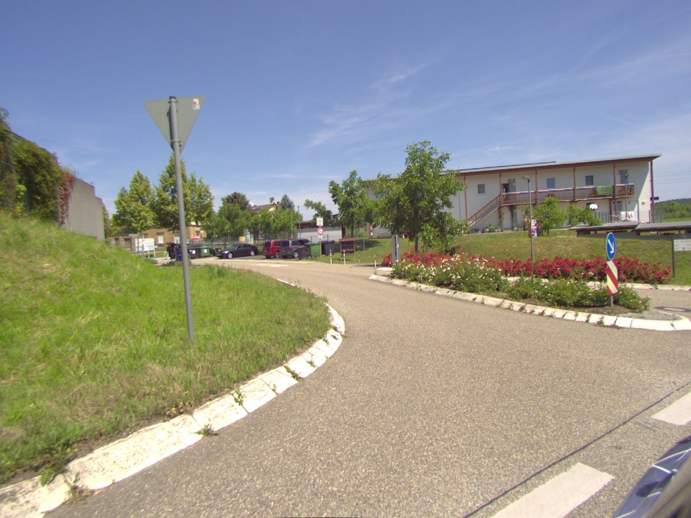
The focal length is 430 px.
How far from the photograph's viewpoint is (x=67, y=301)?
26.6 feet

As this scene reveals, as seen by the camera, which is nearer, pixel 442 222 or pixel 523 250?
pixel 523 250

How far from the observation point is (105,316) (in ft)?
23.7

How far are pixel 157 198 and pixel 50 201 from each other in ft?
47.1

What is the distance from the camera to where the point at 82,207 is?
19393mm

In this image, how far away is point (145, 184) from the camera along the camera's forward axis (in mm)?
36372

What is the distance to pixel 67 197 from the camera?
57.2 ft

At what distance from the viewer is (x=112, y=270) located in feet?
39.7

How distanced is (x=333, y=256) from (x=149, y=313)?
27.1 meters

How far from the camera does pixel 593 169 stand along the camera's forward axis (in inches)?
1822

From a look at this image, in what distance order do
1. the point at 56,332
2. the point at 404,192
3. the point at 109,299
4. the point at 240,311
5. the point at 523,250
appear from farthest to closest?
the point at 404,192 > the point at 523,250 > the point at 109,299 > the point at 240,311 > the point at 56,332

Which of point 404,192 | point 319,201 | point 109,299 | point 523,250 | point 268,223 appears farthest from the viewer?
point 268,223

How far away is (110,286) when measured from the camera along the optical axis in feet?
33.5

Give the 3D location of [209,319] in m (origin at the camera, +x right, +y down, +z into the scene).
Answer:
(-2.65, 1.13, 8.18)

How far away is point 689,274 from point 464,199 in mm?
30271

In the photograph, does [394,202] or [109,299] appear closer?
[109,299]

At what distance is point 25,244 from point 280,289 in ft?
21.2

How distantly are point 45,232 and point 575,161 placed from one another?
47.1 meters

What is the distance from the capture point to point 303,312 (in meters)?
7.76

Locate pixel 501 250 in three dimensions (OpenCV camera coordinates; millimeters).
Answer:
(8778, -470, 24816)

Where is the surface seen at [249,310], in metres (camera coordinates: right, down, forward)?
(-1.76, 0.91, 7.79)

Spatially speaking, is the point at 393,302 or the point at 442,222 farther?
the point at 442,222

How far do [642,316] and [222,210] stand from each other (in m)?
47.8
